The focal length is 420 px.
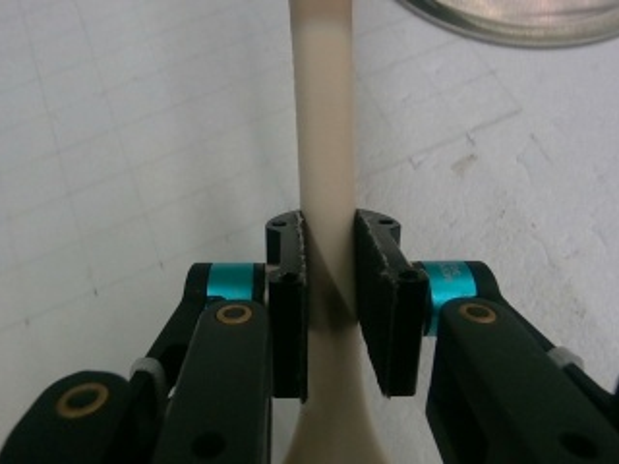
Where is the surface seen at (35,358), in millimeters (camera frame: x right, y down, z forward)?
(-88, 41, 130)

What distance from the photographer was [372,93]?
163 millimetres

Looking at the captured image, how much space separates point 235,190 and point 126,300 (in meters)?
0.05

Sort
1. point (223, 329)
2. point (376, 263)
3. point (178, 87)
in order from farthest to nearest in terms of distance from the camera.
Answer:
1. point (178, 87)
2. point (376, 263)
3. point (223, 329)

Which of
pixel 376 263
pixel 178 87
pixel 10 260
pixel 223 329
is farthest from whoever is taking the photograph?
pixel 178 87

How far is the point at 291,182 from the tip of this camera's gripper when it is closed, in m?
0.04

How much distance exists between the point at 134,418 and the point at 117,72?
6.18 inches

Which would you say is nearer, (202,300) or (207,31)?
(202,300)

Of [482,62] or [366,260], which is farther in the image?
[482,62]

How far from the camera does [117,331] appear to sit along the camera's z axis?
133 millimetres

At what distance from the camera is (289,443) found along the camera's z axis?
0.346 feet

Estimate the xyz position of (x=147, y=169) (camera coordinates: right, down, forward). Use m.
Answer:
(-0.060, -0.023, 0.153)

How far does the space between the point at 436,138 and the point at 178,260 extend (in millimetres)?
102

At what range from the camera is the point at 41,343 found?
5.19 inches

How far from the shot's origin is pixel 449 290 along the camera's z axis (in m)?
0.08

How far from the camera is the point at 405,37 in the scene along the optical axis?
0.567 ft

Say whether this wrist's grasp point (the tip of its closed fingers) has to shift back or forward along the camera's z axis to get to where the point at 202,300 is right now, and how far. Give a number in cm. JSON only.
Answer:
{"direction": "back", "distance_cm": 3.3}

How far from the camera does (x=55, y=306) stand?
0.14 m

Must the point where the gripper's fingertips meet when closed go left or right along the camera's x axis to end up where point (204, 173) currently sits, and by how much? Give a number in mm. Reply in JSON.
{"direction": "left", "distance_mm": 41}

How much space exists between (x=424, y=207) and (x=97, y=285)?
11.4 centimetres

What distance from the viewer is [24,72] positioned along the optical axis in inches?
6.65

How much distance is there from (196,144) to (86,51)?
7.0 centimetres

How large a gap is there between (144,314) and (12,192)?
7.2cm

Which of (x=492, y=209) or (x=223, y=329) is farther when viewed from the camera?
(x=492, y=209)

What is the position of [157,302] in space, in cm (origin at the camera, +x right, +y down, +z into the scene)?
(-5.0, 2.3, 13.6)

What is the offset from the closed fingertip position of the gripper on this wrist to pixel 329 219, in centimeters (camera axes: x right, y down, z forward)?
(0.2, -0.9, -1.3)

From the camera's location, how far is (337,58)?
9.1 cm
